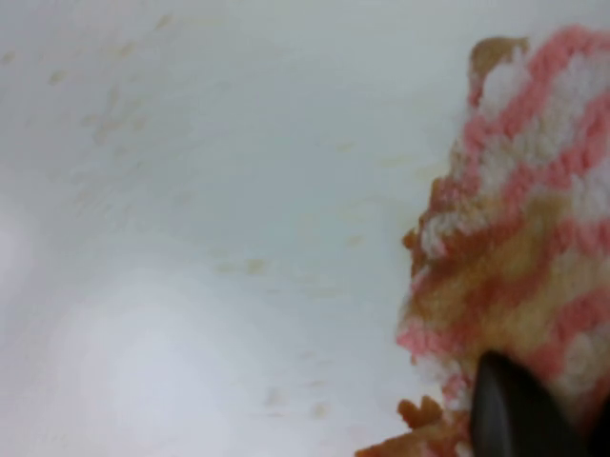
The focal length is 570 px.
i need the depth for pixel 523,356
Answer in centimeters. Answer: Somewhere near 11.0 centimeters.
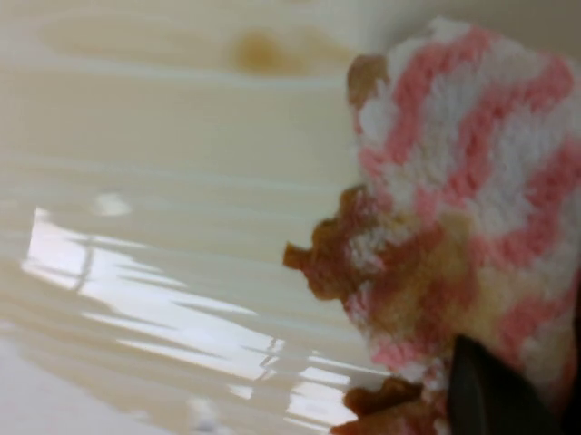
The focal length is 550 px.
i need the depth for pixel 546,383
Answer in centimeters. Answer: Somewhere near 10.1 centimeters.
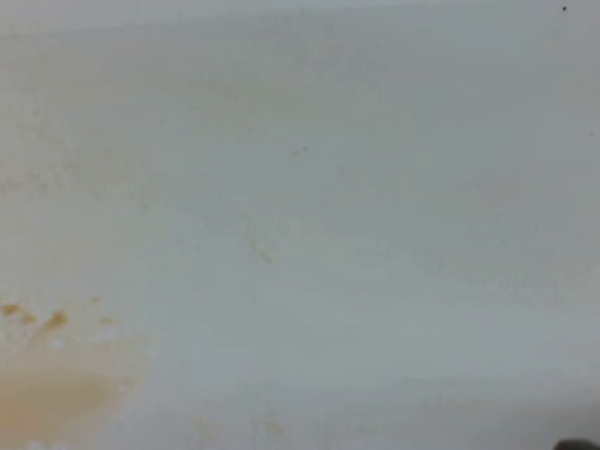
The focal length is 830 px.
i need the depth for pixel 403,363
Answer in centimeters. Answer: Somewhere near 32.1 centimeters.
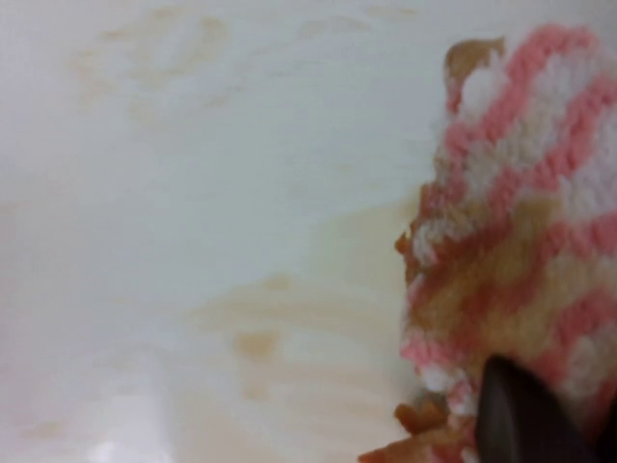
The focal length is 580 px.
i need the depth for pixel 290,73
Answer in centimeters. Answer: Somewhere near 21.6 centimeters.
